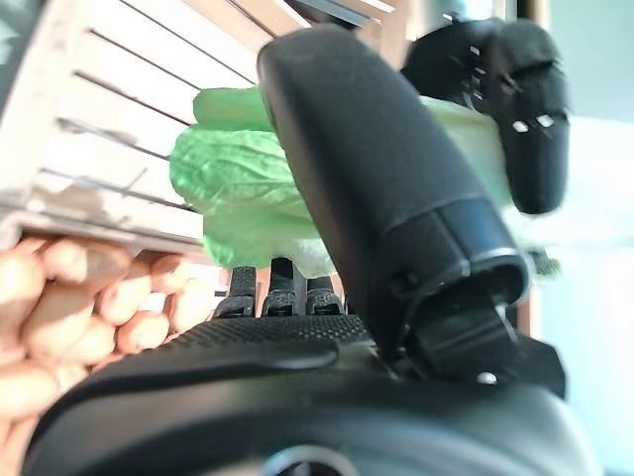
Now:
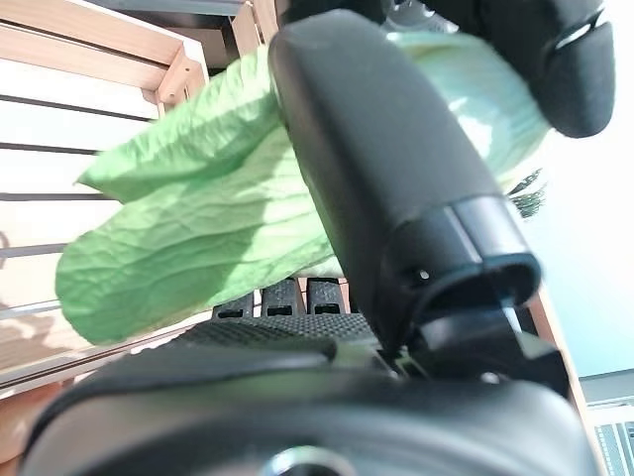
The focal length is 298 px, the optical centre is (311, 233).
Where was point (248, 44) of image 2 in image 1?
hidden
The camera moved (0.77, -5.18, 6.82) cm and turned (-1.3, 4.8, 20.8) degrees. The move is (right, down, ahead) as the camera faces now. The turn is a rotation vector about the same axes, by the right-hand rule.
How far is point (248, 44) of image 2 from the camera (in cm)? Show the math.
Match in image 1: hidden, so can't triangulate
Depth ≈ 43.7 cm
